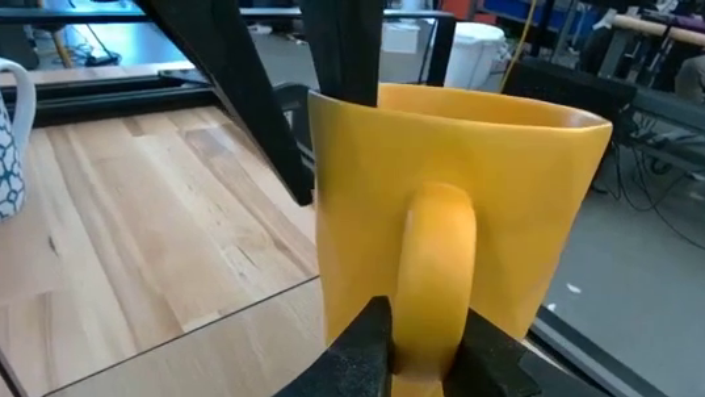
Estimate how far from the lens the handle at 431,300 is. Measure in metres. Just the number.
0.081

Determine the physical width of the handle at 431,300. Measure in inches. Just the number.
0.6

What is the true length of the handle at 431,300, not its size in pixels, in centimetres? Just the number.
4.1

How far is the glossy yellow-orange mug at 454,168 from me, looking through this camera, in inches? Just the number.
3.7

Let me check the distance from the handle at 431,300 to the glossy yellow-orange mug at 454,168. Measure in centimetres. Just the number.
3.1

